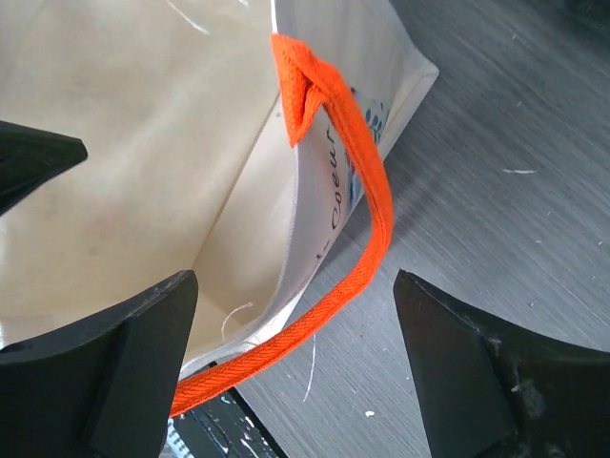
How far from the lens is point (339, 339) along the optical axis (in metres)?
0.385

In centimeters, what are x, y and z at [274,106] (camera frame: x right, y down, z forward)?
(-2.6, -13.3, 39.4)

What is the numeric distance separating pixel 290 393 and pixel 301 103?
14.38 inches

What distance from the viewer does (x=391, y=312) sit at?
0.362 m

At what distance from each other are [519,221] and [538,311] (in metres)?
0.077

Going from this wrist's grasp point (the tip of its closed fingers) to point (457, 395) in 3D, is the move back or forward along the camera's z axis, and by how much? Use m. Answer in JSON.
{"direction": "back", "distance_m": 0.059}

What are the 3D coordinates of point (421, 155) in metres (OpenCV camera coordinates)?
(0.111, -0.071, 0.340)

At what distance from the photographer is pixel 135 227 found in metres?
0.354

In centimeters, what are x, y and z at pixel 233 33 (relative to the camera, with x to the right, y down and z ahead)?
(-6.2, -18.7, 34.9)

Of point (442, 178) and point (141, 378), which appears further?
point (442, 178)

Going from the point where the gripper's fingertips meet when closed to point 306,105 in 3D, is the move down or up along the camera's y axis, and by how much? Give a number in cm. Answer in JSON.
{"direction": "up", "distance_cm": 5.9}

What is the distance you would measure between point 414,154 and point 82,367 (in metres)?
0.324

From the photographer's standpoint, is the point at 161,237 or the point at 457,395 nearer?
the point at 457,395

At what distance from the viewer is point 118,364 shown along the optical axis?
0.085 metres

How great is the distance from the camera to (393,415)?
36.9cm

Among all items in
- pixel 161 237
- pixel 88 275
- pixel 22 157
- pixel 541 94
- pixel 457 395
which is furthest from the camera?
pixel 161 237

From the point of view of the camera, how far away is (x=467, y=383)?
0.085 m

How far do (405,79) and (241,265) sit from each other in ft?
0.830

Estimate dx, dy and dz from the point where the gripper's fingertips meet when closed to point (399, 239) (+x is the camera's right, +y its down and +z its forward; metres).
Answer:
(0.097, -0.012, 0.205)

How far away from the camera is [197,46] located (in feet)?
1.088

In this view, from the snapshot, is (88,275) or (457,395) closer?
(457,395)

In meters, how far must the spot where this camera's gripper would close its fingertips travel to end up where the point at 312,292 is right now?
0.248

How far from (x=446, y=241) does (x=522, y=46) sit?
17.2 centimetres

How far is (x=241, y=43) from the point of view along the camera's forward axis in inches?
14.02

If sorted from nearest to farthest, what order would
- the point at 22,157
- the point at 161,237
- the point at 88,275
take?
the point at 22,157
the point at 88,275
the point at 161,237

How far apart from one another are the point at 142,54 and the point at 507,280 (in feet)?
1.175

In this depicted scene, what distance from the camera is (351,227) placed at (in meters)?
0.371
